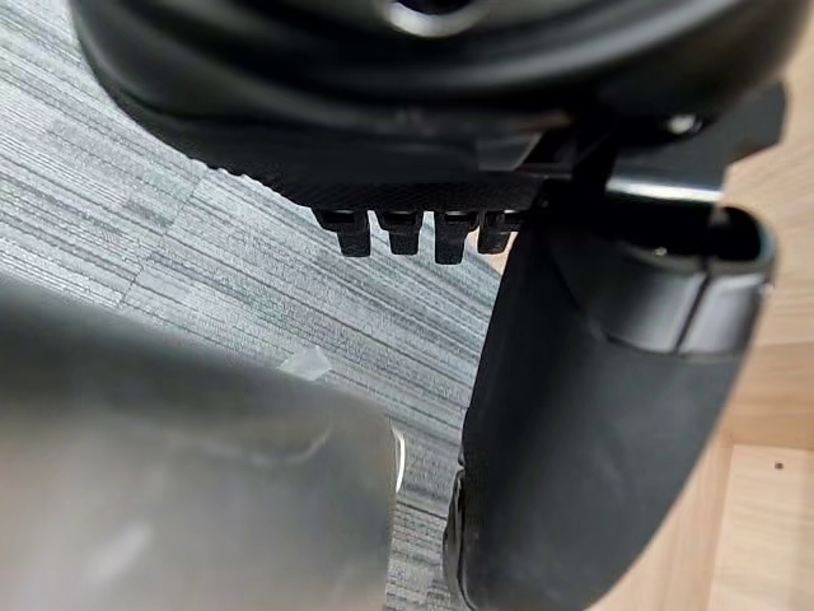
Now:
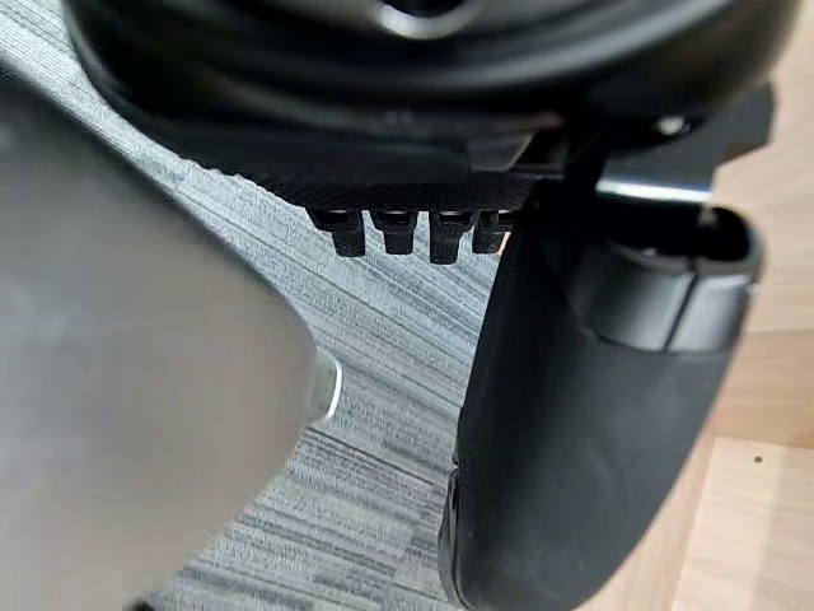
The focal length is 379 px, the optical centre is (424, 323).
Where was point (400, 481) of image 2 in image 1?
[416, 521]
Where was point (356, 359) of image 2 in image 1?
[363, 395]
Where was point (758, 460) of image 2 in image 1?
[779, 466]
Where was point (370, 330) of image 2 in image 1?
[375, 363]
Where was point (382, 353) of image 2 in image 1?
[389, 386]
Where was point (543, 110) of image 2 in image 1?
on the gripper
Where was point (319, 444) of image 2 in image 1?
hidden
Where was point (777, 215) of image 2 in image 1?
[795, 229]
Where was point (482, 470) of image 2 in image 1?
on the gripper
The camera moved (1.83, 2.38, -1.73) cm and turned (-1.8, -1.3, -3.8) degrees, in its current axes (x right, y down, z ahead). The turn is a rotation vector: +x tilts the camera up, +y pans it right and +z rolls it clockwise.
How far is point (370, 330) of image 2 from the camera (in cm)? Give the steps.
Match in image 1: (375, 363)
Lens distortion: small
Without the rotation = (375, 363) rotated by (1.8, 1.3, 3.8) degrees = (382, 348)
Parallax in y = 348 - 330 = 18 px
Pixels from centre = 348 - 323 = 25 px
Depth = (focal length × move down - pixels from centre × move ahead) / parallax = (379 × 2.38 - 25 × (-1.73)) / 18 = (902.02 - (-43.25)) / 18 = 945.27 / 18 = 52.5 cm
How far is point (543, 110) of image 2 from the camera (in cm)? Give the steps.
Match in image 1: it moves with the camera, so can't triangulate
Depth ≈ 4.2 cm
